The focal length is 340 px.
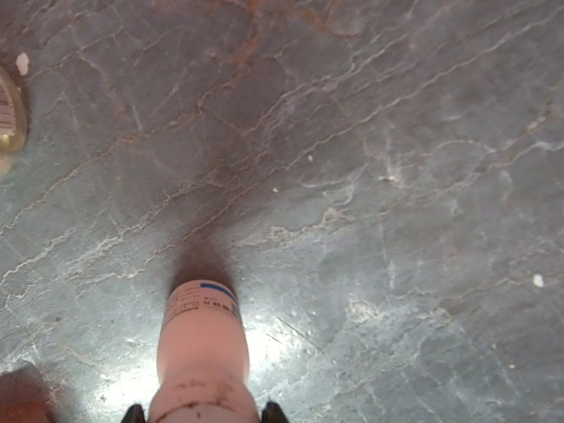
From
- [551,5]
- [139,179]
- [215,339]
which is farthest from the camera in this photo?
[551,5]

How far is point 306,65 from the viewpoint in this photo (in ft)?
0.462

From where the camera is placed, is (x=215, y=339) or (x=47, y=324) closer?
(x=215, y=339)

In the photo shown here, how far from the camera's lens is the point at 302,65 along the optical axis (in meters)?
0.141

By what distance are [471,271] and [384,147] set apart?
6.7 cm

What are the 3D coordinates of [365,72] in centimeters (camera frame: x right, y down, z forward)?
(3.0, -5.0, 14.6)

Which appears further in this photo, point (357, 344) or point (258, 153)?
point (357, 344)

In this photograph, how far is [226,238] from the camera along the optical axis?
0.146 metres

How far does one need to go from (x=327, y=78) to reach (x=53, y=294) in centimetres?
14.6

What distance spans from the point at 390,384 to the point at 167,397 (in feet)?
0.421

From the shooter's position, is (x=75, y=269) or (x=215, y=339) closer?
(x=215, y=339)

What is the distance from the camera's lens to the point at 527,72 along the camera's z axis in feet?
0.523

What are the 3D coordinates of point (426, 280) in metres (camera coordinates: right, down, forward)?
(0.061, 0.029, 0.169)

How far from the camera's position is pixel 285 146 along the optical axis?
5.70 inches

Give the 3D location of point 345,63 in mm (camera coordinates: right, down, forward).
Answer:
(22, -53, 144)

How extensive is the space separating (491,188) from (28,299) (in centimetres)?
20.7

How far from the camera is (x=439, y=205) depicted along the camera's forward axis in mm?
163

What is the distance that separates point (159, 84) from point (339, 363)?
5.61 inches

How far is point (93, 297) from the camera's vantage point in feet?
0.453

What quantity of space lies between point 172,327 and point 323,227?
0.076 m

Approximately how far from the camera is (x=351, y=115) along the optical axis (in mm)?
148

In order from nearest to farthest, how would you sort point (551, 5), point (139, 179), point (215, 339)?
point (215, 339)
point (139, 179)
point (551, 5)

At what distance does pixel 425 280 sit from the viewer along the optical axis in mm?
169
